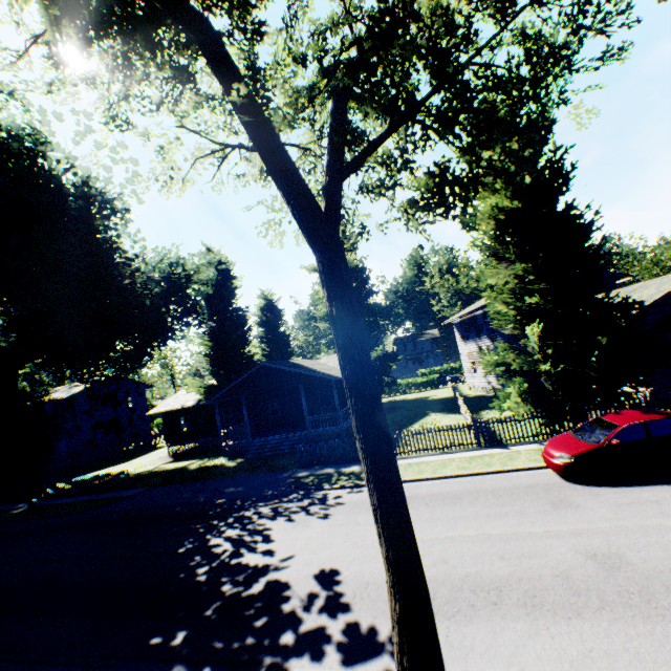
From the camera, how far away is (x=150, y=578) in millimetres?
9844

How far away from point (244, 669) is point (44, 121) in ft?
115

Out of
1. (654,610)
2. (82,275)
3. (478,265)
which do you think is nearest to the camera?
(654,610)

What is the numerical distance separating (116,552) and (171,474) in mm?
12631

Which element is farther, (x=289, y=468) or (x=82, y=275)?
(x=82, y=275)

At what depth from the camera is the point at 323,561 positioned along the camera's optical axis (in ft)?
29.3

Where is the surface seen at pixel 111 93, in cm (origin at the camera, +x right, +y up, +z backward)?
(-722, 780, -1083)

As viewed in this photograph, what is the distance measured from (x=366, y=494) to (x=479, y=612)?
712cm

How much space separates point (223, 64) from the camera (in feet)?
14.6

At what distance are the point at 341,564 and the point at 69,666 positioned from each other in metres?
5.96

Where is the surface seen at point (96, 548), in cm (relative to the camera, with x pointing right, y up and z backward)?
(-916, -820, -1289)

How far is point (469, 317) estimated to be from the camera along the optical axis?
33656mm

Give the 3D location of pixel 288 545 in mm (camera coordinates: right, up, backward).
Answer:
(-1412, -6364, -10156)

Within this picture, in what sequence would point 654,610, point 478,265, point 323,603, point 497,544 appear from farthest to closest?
point 478,265, point 497,544, point 323,603, point 654,610

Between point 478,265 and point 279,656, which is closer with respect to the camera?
point 279,656

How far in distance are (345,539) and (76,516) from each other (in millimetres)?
16712

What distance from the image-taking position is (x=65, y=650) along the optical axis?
7.44 metres

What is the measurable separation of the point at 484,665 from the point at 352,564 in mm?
3900

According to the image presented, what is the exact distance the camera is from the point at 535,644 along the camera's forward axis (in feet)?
17.6

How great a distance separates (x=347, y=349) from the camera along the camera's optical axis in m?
4.12

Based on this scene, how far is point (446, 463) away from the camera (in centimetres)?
1445

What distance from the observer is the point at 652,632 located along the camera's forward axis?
17.0 feet

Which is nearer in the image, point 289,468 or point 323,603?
point 323,603
